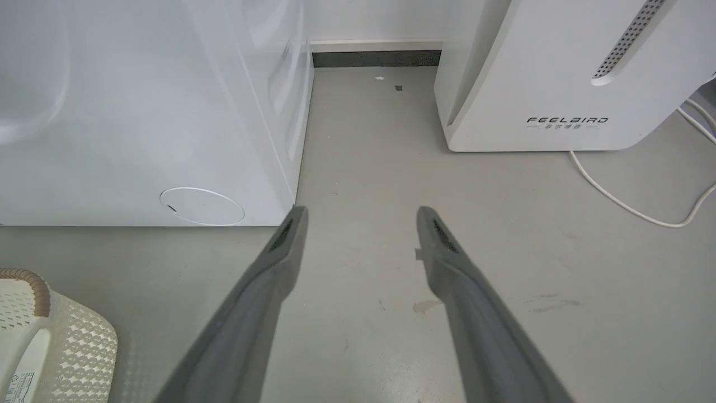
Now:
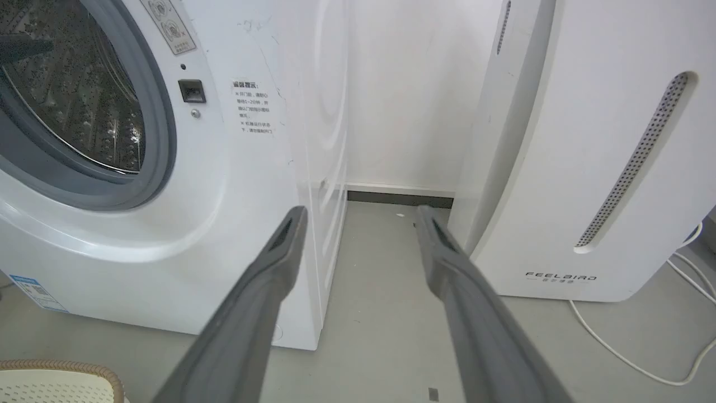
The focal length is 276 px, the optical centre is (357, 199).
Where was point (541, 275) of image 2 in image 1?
[545, 121]
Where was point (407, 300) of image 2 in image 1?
[390, 167]
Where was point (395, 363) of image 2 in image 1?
[378, 230]
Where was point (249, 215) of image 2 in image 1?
[115, 18]
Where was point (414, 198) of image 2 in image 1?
[395, 55]
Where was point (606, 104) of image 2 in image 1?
out of view
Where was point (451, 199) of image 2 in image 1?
[438, 52]
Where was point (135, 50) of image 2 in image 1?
out of view
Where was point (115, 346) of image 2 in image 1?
[65, 251]
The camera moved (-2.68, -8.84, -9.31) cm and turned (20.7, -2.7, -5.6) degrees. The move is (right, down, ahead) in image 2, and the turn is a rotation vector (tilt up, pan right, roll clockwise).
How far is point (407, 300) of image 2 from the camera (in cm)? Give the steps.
In image 1: (390, 167)
Lens distortion: small
Corrected for the turn = (390, 167) rotated by (-20.7, 2.7, 5.6) degrees = (402, 272)
Disparity in y = 272 - 300 = -28 px
Pixels from centre = 272 - 199 = 73 px
Depth = (focal length * move down - pixels from centre * move ahead) / disparity = (276 * (-8.84) - 73 * (-9.31)) / (-28) = (-2439.84 - (-679.63)) / (-28) = -1760.21 / (-28) = 62.9 cm
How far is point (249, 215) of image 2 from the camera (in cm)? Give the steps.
In image 1: (115, 18)
Lens distortion: too large to triangulate
Depth ≈ 32.5 cm
